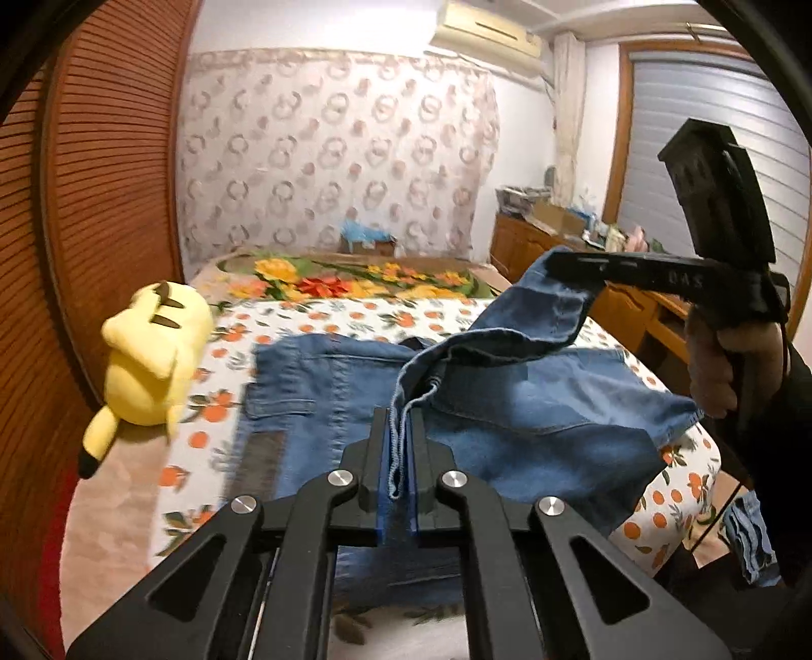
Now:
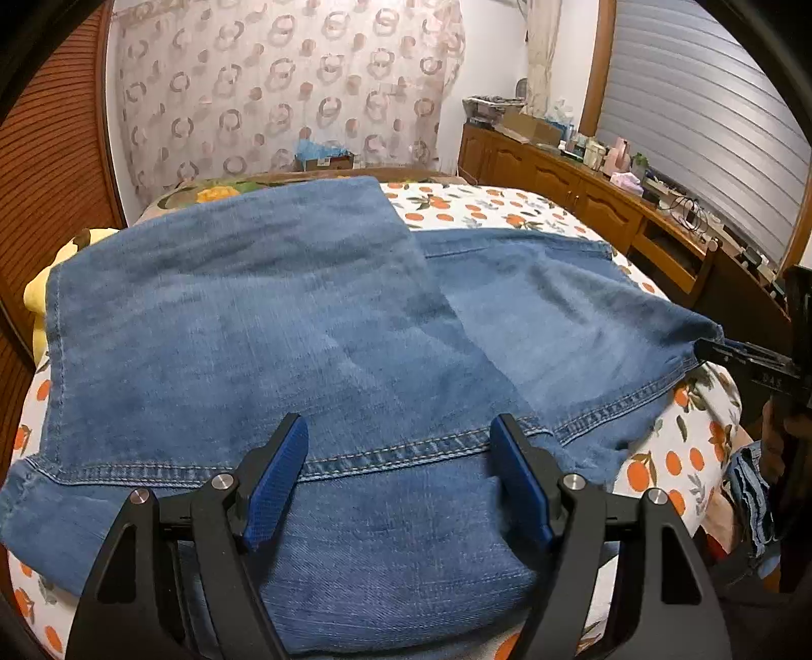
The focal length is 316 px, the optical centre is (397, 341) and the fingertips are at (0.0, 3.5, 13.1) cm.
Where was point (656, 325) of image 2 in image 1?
[652, 410]
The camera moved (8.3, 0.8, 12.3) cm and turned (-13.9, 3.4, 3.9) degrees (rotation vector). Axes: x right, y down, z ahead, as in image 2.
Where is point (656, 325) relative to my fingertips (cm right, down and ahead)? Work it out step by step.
In image 1: (652, 410)
Lens distortion: too large to triangulate
Depth by eye ≈ 20.2 cm
Right of the camera ≈ 22.2 cm
Down from the camera ≈ -1.3 cm
Offset = (right, down, depth) − fingertips = (22.2, -1.3, 20.2) − (0.0, 3.5, 13.1) = (22.2, -4.8, 7.1) cm
If I closed now, would that point be between the fingertips? no
